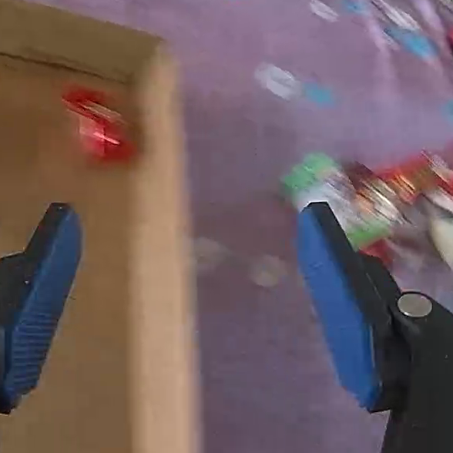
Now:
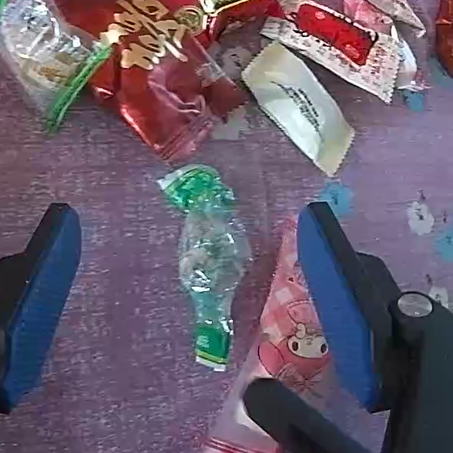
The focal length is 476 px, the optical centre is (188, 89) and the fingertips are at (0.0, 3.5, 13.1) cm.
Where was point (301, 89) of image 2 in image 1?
out of view
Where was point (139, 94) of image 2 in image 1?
[383, 248]
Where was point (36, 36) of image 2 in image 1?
[337, 212]
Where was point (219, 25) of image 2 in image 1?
[413, 197]
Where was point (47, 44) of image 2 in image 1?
[350, 220]
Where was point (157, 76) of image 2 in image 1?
[390, 235]
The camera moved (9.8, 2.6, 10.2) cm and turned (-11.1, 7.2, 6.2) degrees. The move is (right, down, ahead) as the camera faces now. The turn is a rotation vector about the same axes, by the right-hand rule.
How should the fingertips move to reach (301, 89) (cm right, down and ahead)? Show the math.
In image 1: out of view, so can't triangulate
Depth ≈ 20.0 cm
Right of the camera ≈ 4.9 cm
Down from the camera ≈ 0.0 cm
From the fingertips = (right, down, depth) − fingertips = (4.9, 0.0, 20.0) − (0.0, 3.5, 13.1) = (4.9, -3.5, 6.9) cm
Between the fingers? no
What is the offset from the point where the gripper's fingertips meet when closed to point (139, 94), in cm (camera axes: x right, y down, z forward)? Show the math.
In image 1: (383, 248)
Lens distortion: too large to triangulate
Depth ≈ 15.9 cm
Right of the camera = (x − centre x) × depth ÷ focal length = (139 − 188) × 15.9 ÷ 476 = -1.6 cm
Down from the camera = (y − centre y) × depth ÷ focal length = (94 − 89) × 15.9 ÷ 476 = 0.2 cm
From the fingertips = (right, down, depth) − fingertips = (-1.6, 0.2, 15.9) − (0.0, 3.5, 13.1) = (-1.6, -3.3, 2.8) cm
Between the fingers? no
